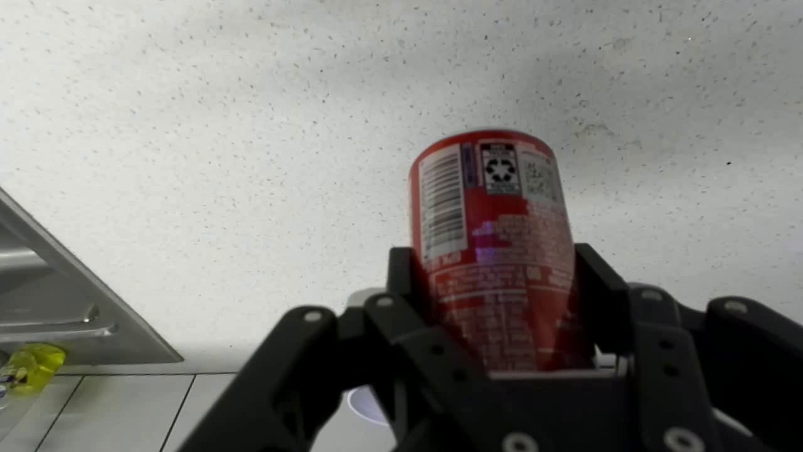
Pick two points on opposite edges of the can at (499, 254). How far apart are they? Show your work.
Actual span ≈ 5.0 cm
Edge pixels: (418, 270), (572, 241)
Span in pixels = sqrt((572 - 418)^2 + (270 - 241)^2) = 157 px
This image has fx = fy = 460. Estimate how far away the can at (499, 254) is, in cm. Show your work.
Depth = focal length * actual span / span in pixels = 460 * 5.0 / 157 = 14.6 cm
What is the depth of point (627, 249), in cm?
40.5
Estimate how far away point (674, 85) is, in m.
0.295
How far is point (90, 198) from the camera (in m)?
0.428
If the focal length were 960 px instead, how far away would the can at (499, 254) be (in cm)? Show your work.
Depth = focal length * actual span / span in pixels = 960 * 5.0 / 157 = 30.6 cm
